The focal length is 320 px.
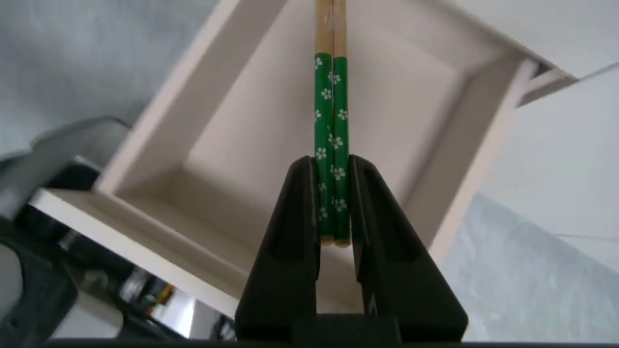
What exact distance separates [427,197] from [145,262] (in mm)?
342

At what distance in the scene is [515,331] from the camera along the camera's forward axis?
90.0cm

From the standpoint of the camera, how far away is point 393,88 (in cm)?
48.9

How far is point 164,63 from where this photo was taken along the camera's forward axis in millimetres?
860

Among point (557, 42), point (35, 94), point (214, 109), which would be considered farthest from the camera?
point (35, 94)

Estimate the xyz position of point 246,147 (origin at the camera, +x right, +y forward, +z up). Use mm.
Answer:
(-96, 492, 38)

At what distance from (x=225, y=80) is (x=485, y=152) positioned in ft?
1.135

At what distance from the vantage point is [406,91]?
1.615ft

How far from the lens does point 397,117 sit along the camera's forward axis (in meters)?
0.498

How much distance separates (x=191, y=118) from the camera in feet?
1.347

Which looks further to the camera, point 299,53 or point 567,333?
point 567,333

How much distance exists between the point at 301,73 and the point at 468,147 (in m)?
0.266

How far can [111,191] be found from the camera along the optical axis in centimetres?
32.7

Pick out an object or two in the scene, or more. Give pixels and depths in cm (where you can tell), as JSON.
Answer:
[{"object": "chopsticks", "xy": [329, 106]}, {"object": "open drawer", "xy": [251, 135], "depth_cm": 49.4}]

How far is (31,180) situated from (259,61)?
0.501 metres

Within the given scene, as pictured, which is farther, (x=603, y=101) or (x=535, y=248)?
(x=535, y=248)

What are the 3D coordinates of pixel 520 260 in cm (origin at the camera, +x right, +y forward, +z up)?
(62.1, 91.9, -25.8)

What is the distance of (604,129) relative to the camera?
350mm
